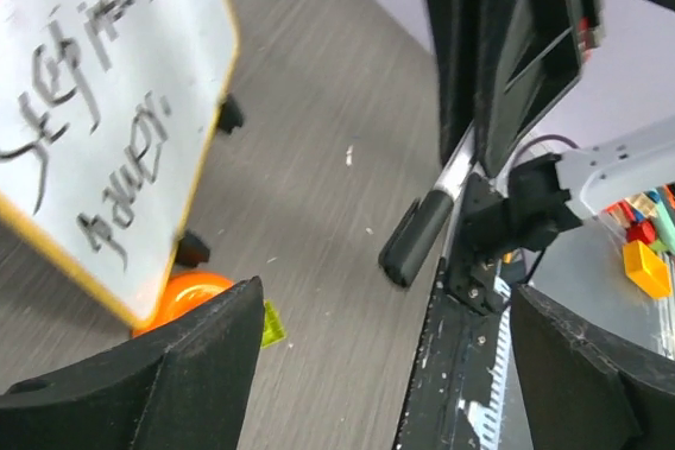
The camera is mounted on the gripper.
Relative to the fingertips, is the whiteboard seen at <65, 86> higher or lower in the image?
Higher

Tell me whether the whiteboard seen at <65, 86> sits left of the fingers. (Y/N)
Y

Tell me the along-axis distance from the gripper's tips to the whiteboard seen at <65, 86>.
Approx. 13.0 cm

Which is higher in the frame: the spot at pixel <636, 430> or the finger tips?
The finger tips

